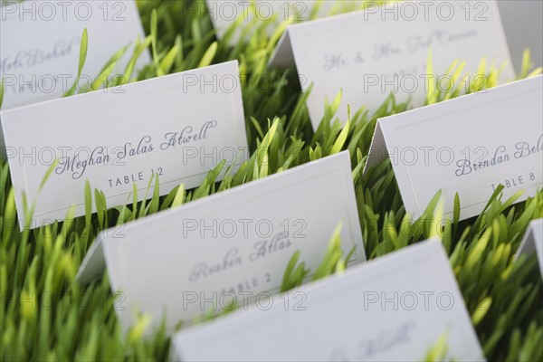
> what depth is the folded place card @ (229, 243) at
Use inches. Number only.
13.2
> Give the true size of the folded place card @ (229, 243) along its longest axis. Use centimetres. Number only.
9.3
